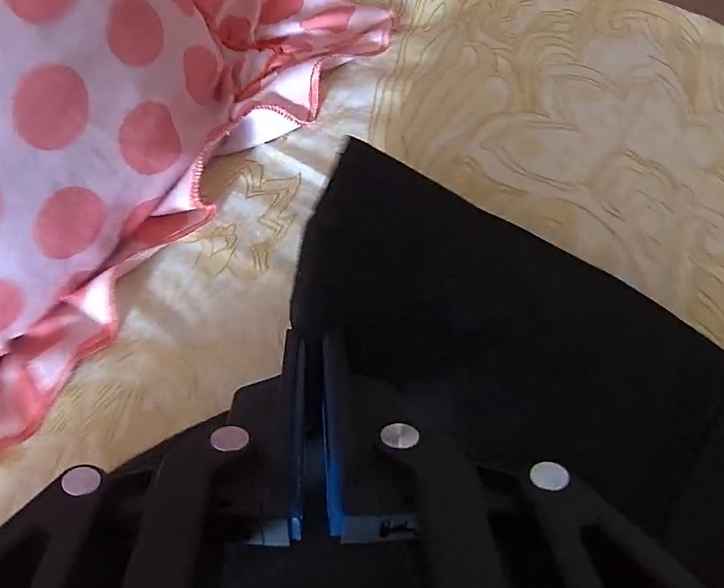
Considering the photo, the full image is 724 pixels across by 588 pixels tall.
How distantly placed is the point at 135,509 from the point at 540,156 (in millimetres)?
146

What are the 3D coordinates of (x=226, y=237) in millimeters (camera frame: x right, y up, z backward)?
(-48, 20, -165)

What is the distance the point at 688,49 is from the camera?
14.6 centimetres

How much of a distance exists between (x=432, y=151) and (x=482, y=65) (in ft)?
0.154

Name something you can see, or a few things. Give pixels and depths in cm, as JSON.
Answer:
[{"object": "cuff", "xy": [392, 215], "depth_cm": 14.8}, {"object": "bed", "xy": [586, 121], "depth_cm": 14.5}]

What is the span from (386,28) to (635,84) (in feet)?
0.365

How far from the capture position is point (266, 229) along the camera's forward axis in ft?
0.530

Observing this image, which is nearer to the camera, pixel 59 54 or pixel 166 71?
pixel 59 54

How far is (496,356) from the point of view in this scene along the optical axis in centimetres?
12.5

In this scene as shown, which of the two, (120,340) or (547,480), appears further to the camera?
(120,340)

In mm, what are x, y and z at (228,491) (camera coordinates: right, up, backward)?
(-20, -33, -71)

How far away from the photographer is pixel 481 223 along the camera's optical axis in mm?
140

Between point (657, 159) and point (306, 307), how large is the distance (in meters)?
0.123

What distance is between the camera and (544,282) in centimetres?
12.8

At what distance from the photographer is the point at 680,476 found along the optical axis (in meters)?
0.097

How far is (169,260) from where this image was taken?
16.7 cm

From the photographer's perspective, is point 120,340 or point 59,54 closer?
point 59,54

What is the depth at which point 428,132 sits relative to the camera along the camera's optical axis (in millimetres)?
160
